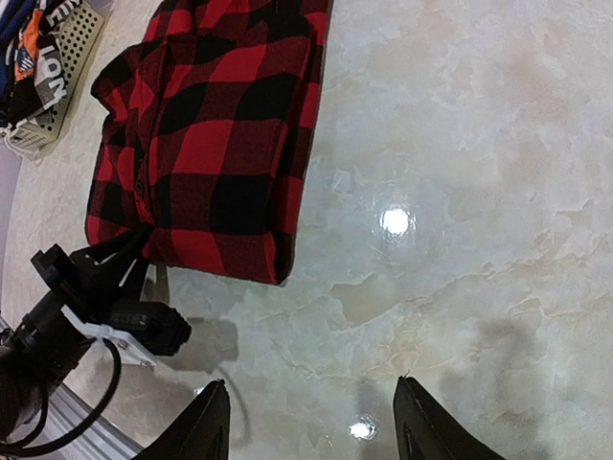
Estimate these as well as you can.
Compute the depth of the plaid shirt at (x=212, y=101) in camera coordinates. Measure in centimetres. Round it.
23
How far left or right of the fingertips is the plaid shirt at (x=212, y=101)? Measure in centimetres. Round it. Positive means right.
-7
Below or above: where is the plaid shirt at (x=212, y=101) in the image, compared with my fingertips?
above
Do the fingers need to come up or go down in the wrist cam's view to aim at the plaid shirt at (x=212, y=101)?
up
